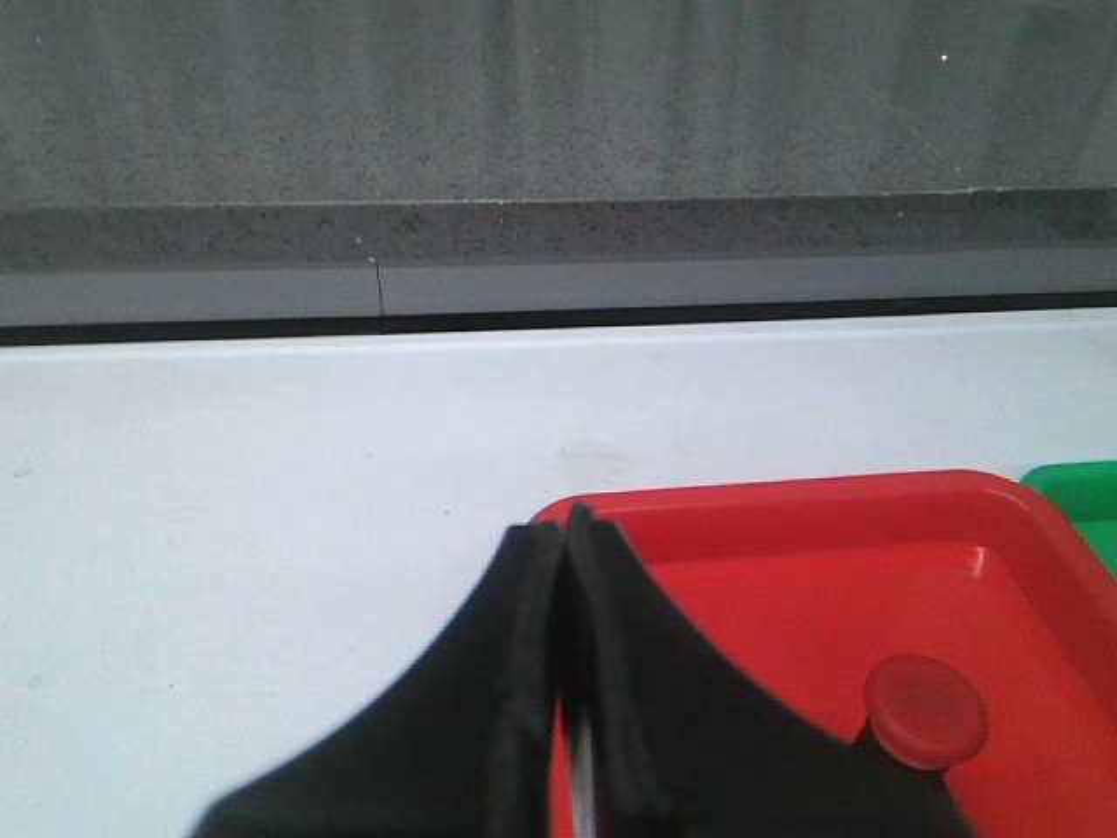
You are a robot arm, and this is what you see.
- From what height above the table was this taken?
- 13.2 in
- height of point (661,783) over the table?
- 10.8 in
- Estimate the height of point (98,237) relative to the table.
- 3.1 in
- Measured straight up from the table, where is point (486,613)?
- 10.2 in
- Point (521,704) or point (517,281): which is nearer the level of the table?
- point (517,281)
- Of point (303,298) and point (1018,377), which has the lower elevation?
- point (1018,377)
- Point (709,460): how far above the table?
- 0.0 in
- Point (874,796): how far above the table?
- 10.8 in
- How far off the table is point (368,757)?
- 10.7 in
